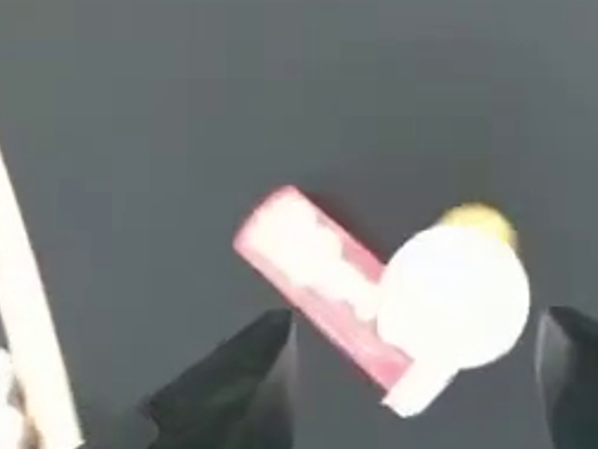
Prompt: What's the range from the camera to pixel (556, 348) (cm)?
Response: Pixel (556, 348) sits 9.7 centimetres from the camera.

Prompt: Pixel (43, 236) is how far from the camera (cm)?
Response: Pixel (43, 236) lies at roughly 23.7 centimetres from the camera.

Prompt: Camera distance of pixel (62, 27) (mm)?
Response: In camera coordinates, pixel (62, 27) has a depth of 225 millimetres.

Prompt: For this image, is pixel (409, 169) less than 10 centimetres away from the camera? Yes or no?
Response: no

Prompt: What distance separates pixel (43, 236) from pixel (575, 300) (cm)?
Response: The segment joining pixel (43, 236) and pixel (575, 300) has a length of 15.5 centimetres.

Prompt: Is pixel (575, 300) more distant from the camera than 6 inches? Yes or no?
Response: yes

